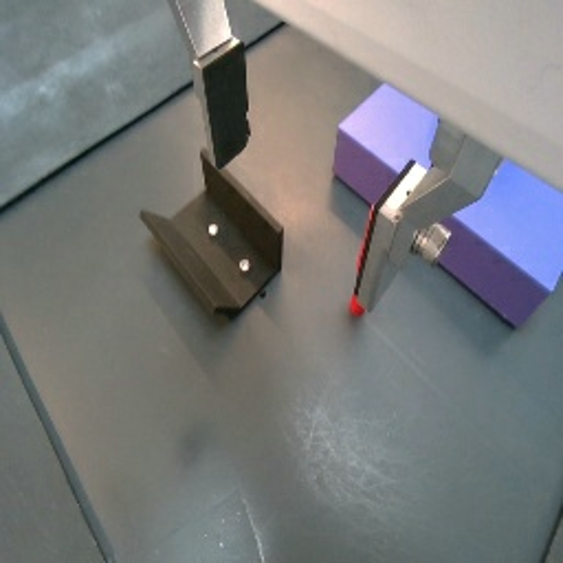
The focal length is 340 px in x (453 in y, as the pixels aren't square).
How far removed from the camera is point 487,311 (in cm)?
33.4

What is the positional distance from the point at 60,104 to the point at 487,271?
1.621ft

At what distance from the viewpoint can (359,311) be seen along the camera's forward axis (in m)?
0.328

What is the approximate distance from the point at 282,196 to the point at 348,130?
0.091 m

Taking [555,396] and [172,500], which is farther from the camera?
[555,396]

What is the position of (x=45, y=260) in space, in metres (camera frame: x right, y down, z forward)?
(-0.244, -0.016, 0.360)

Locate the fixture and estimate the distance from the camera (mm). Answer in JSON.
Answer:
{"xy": [216, 247], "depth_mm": 359}

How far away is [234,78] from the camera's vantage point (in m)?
0.155

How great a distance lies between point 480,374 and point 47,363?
392mm

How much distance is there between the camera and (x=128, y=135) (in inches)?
17.58

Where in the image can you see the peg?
(357, 306)

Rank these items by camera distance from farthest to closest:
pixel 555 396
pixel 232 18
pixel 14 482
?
1. pixel 232 18
2. pixel 555 396
3. pixel 14 482

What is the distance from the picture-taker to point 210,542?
0.251m

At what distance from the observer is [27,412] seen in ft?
0.917

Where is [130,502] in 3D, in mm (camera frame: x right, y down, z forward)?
(-111, 128, 262)

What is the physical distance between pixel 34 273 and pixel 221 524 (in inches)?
10.68

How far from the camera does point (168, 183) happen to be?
40.9cm

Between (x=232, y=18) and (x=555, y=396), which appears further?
(x=232, y=18)

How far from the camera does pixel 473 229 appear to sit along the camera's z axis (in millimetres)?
309
